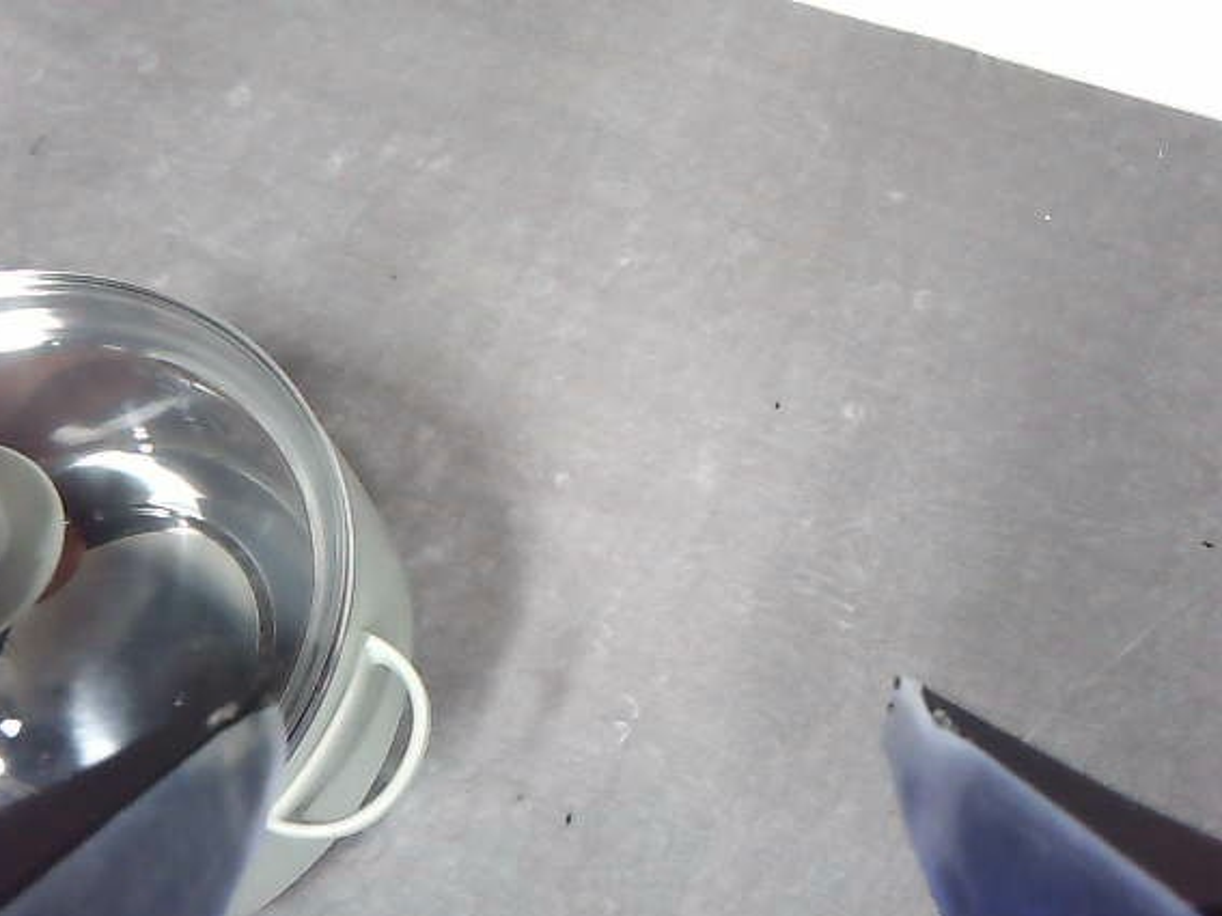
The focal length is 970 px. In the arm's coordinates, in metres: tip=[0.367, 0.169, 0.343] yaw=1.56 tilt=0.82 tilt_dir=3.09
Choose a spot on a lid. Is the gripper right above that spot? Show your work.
Lid: pixel (177, 554)
Spot straight below the gripper: (546, 897)
Error right in the image ~ -0.176 m
Error up in the image ~ 0.146 m
Image right, in the arm's axes = (cos(yaw), sin(yaw)) = (cos(1.56), sin(1.56)) = (0.011, 1.000)
Image up, in the arm's axes = (-sin(yaw), cos(yaw)) = (-1.000, 0.011)
Move = error right * image right + error up * image up = -0.176 * (0.011, 1.000) + 0.146 * (-1.000, 0.011) = (-0.148, -0.174) m
Target = tip + move = (0.367, 0.169) + (-0.148, -0.174) = (0.219, -0.005) m
Distance to move = sqrt((-0.148)**2 + (-0.174)**2) = 0.228 m
Lined up (within 0.02 m)? 0.228 >= 0.02, so no
